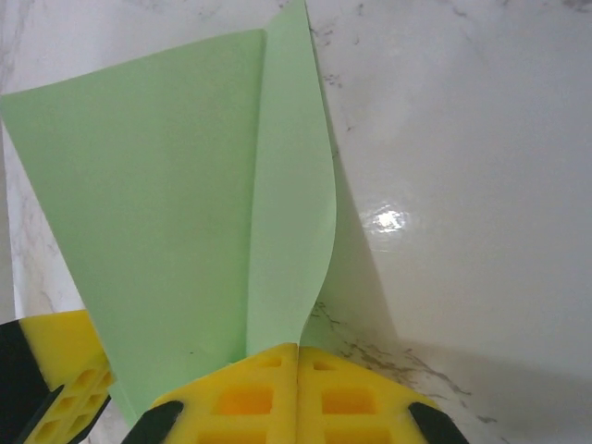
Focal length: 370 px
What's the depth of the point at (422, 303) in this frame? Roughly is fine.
3 in
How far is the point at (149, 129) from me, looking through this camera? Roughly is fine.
4 in
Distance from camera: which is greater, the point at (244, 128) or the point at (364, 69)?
the point at (244, 128)
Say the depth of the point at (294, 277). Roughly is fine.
4 in
